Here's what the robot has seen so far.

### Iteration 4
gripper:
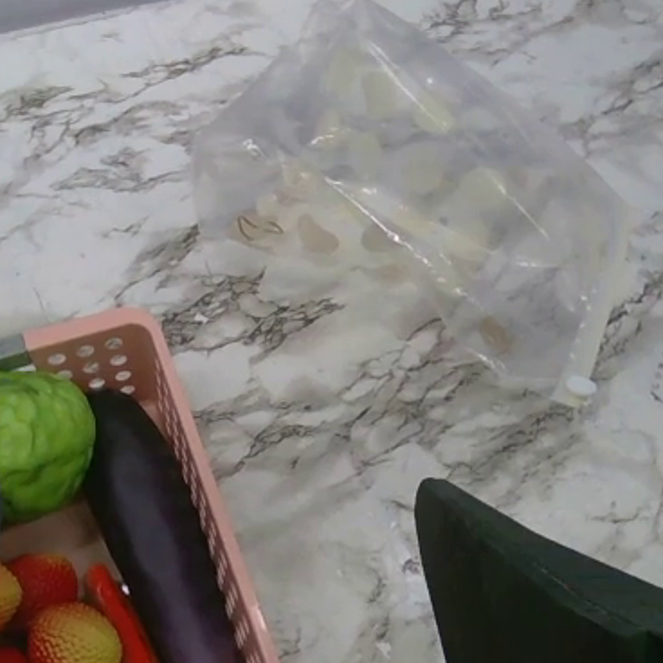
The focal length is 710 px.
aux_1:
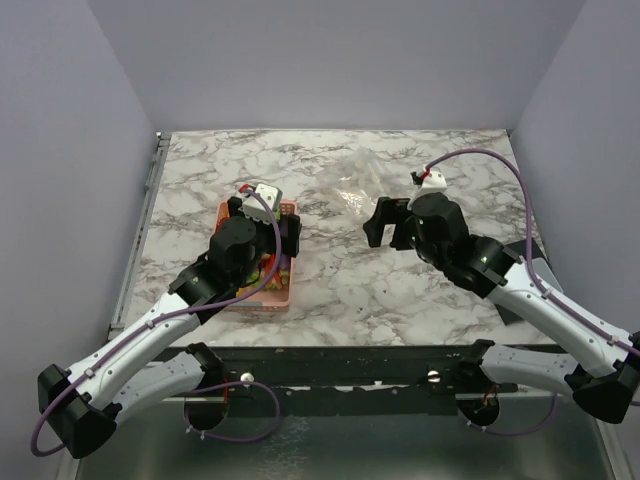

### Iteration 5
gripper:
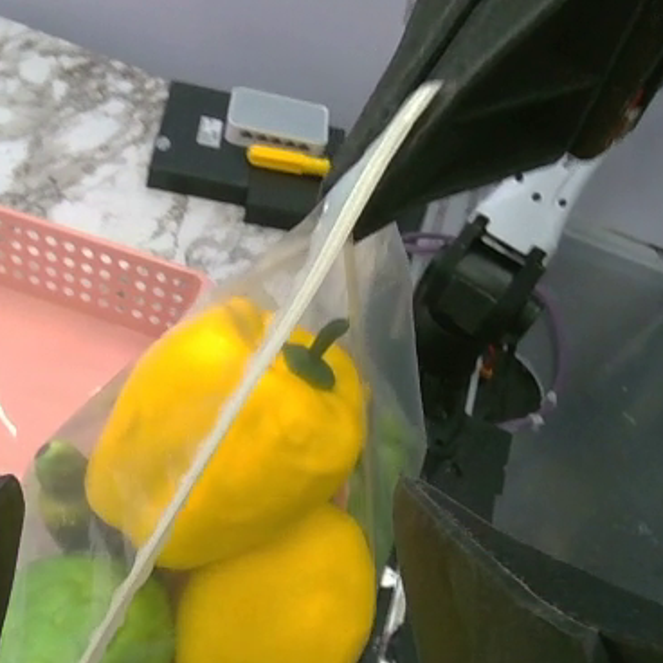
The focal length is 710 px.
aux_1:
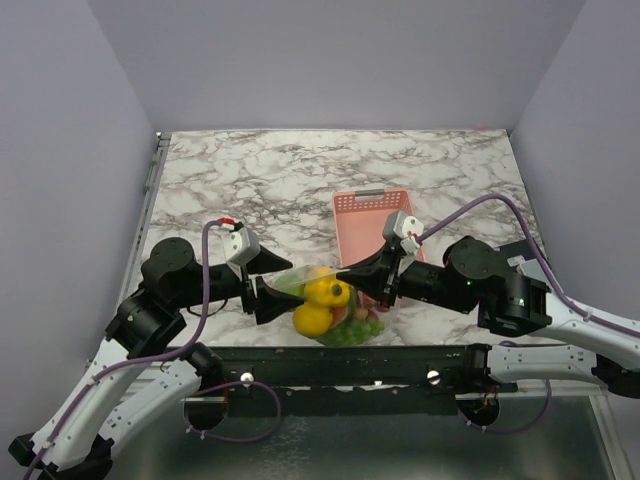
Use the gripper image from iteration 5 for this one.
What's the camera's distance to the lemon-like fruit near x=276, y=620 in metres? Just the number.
0.223
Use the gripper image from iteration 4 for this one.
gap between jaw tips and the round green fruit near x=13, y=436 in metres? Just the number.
0.177
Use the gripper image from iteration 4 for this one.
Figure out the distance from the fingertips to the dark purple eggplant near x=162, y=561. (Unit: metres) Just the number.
0.195
